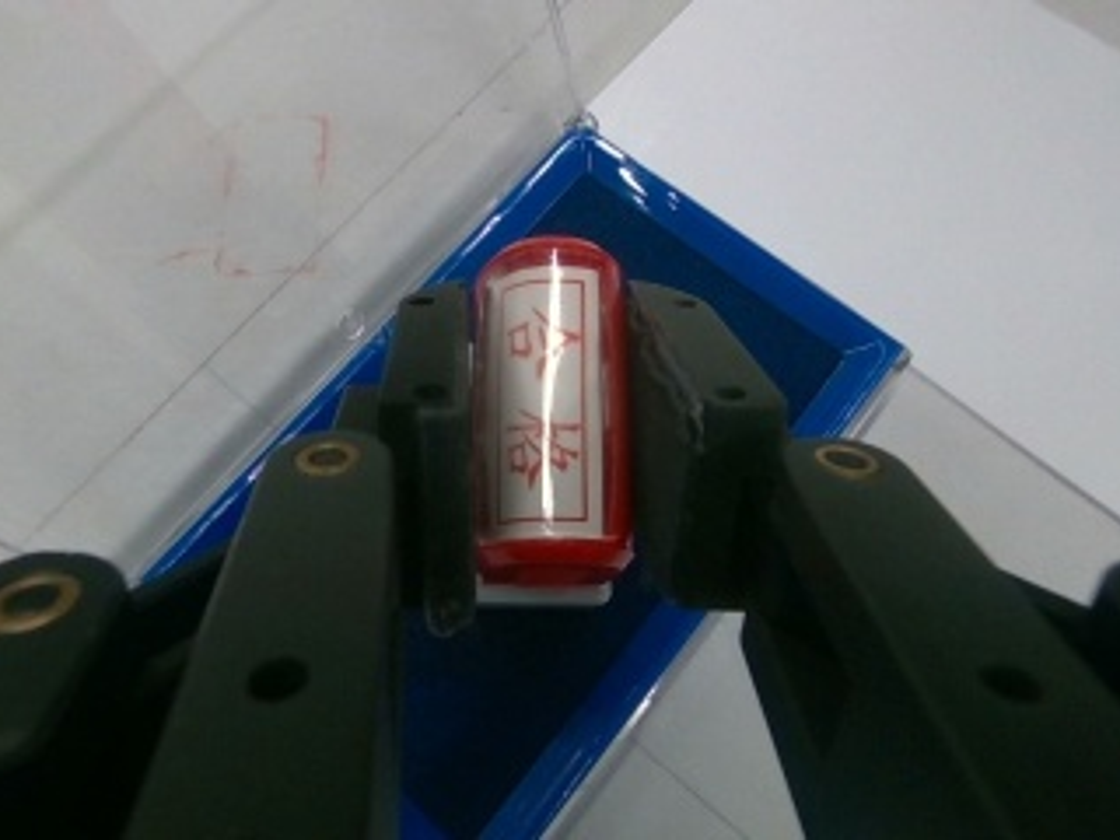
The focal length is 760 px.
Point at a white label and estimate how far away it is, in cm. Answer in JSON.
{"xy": [551, 411], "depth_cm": 10.3}
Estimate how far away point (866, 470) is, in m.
0.078
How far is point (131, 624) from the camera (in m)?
0.066
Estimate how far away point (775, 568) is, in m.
0.081
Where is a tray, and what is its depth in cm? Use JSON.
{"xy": [785, 330], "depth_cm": 15.4}
